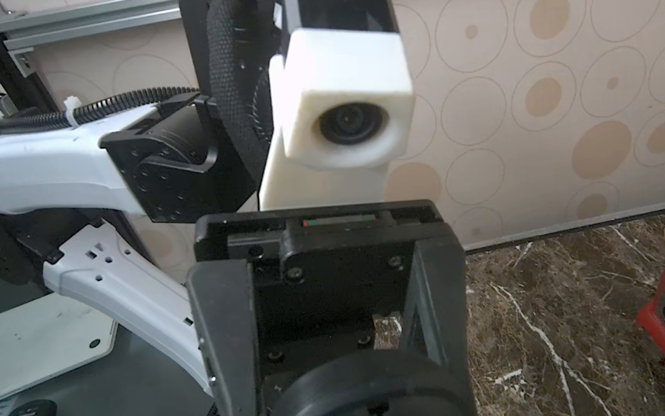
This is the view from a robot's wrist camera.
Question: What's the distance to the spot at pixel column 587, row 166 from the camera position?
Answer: Somewhere near 26.9 inches.

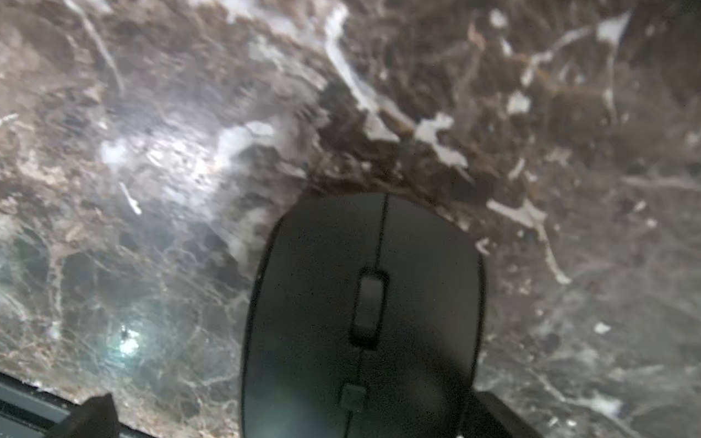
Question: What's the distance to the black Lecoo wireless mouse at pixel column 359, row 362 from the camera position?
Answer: Somewhere near 3.6 inches.

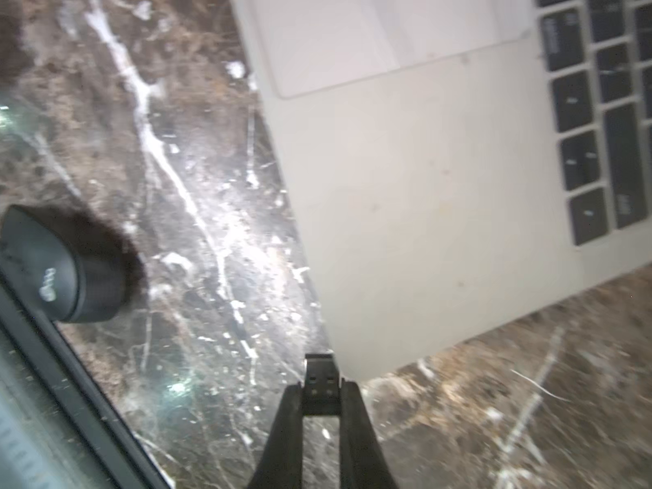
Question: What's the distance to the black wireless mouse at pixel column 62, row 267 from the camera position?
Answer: Somewhere near 6.3 inches.

